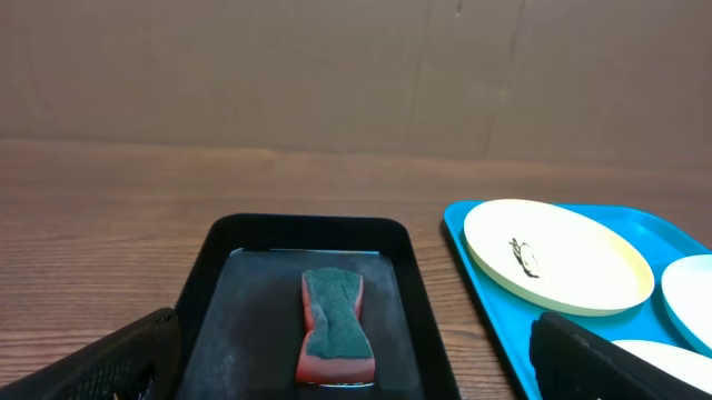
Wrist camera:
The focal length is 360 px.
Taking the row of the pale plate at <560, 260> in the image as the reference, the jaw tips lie below it.
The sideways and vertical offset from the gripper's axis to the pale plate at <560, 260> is 8.7 inches right and 6.2 inches down.
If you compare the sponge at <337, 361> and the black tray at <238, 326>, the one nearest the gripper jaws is the sponge.
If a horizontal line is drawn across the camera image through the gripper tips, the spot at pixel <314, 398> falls below it.
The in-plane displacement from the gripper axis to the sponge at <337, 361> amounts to 0.5 inches left and 5.1 inches down.
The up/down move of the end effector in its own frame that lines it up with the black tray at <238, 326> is 5.7 inches down.
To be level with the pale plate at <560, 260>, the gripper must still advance 10.0 inches.
